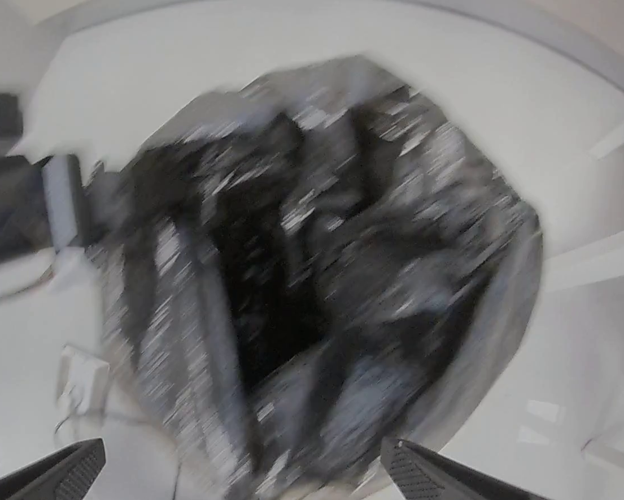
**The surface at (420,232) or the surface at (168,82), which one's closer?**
The surface at (420,232)

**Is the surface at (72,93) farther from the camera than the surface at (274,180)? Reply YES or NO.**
YES

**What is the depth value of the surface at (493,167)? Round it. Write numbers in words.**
Seventeen centimetres

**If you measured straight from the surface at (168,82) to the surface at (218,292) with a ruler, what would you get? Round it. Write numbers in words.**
Fifty-three centimetres

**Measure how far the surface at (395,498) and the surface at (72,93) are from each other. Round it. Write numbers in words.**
One hundred centimetres

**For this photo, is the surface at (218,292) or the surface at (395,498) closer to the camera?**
The surface at (218,292)

